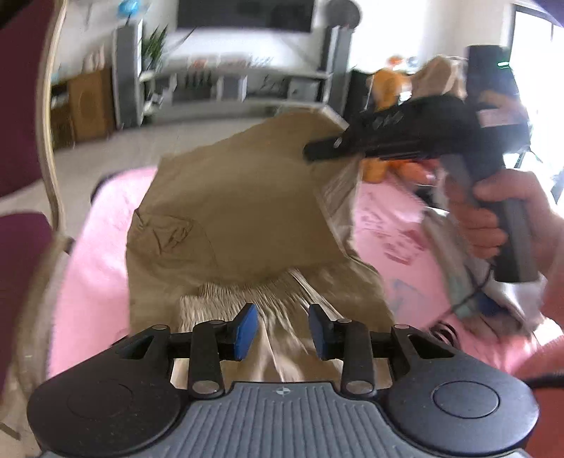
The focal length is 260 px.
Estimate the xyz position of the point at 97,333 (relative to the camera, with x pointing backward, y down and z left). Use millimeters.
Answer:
(-227, 93, 209)

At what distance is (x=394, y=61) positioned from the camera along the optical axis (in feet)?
6.830

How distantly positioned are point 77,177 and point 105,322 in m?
1.575

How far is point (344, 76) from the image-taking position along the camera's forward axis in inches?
79.17

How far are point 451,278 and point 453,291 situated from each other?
0.025m

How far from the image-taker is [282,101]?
1999 millimetres

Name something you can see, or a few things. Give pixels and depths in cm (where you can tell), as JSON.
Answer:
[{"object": "pink sheet", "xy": [91, 247], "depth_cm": 32.1}, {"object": "orange plush toy", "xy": [384, 105]}]

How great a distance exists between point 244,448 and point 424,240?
458mm

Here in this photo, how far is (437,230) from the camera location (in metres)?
0.397

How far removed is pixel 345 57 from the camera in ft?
6.178

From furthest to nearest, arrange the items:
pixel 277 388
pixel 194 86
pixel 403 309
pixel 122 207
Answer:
pixel 194 86 → pixel 122 207 → pixel 403 309 → pixel 277 388

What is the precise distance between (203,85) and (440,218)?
2.202m

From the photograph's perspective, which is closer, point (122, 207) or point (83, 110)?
point (122, 207)

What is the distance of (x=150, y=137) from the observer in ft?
5.436

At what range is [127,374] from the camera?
0.197ft

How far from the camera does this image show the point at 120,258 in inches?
12.39

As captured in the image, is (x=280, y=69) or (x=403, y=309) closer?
(x=403, y=309)

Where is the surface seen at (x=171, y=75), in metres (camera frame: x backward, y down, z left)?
(-1.688, -1.452, 0.943)
